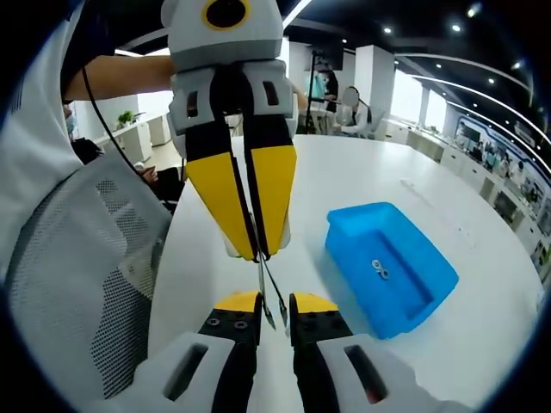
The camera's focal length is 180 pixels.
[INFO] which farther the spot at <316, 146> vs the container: The spot at <316, 146>.
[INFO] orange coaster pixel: Orange coaster not visible.
